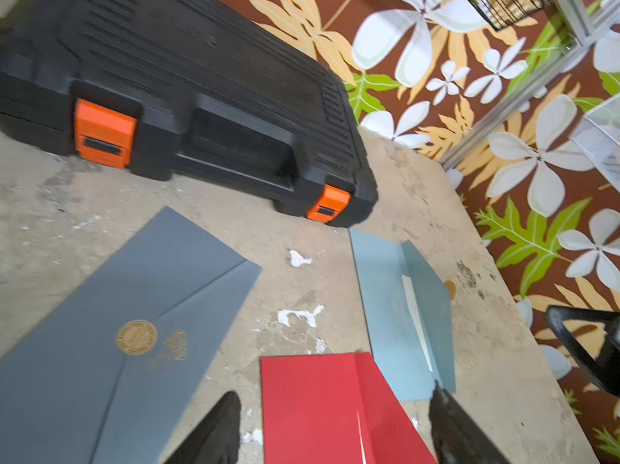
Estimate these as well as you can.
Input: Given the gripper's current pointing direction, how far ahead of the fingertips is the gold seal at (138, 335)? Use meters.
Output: 0.106 meters.
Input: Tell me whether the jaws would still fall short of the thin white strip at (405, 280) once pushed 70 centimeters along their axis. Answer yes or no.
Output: No.
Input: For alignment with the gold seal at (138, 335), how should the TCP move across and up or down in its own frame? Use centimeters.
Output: 15.1 centimeters left and 7.3 centimeters down.
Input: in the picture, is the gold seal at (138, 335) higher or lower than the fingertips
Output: Higher.
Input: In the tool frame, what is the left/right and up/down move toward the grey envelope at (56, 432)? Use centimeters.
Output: 16.8 centimeters left and 8.7 centimeters down.
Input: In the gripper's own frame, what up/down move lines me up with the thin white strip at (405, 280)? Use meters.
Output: 0.170 meters down.
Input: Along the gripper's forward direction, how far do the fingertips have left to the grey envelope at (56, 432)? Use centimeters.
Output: 4.6 centimeters.
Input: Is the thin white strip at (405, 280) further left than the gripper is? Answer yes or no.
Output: No.
